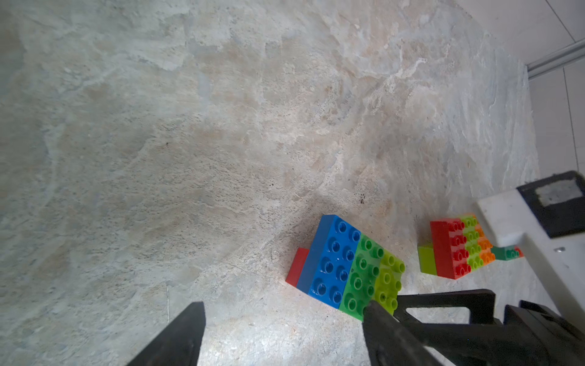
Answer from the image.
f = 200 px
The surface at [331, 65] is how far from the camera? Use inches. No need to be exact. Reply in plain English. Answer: The range from the camera to the surface at [331, 65] is 9 in.
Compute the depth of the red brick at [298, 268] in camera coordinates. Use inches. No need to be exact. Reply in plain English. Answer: The distance from the camera to the red brick at [298, 268] is 7 in.
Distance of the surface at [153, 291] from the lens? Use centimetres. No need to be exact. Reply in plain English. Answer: The surface at [153, 291] sits 14 cm from the camera.
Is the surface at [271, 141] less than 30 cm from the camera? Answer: Yes
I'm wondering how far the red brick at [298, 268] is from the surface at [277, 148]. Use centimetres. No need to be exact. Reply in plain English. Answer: Straight-line distance, the surface at [277, 148] to the red brick at [298, 268]: 10 cm.
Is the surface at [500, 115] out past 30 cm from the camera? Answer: Yes
